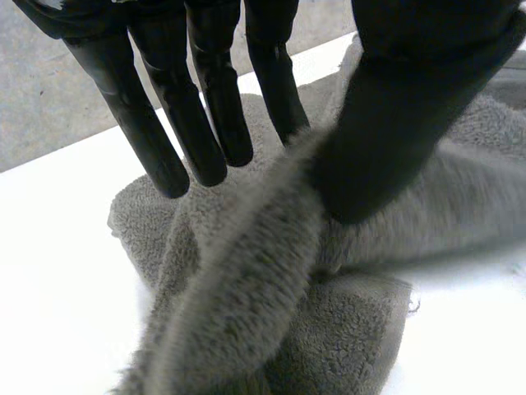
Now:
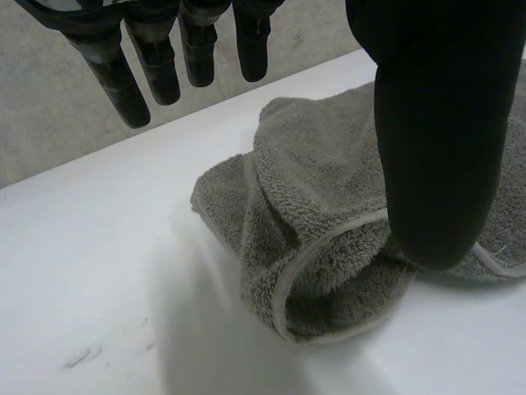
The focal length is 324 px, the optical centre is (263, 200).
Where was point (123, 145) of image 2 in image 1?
[48, 159]
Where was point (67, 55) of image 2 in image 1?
out of view
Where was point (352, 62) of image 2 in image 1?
[304, 61]
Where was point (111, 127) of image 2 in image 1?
[32, 139]
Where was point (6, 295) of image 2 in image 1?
out of view
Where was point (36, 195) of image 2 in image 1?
out of view
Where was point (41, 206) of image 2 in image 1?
out of view
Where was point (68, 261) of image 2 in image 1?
out of view
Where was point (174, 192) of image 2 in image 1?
[104, 211]
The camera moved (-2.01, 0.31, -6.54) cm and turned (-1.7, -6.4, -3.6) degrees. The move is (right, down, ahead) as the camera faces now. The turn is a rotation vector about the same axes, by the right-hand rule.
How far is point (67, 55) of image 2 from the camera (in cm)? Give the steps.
Same point in image 1: out of view, so can't triangulate
Depth ≈ 60.9 cm
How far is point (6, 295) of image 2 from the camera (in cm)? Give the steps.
Same point in image 1: out of view, so can't triangulate
Depth ≈ 37.7 cm
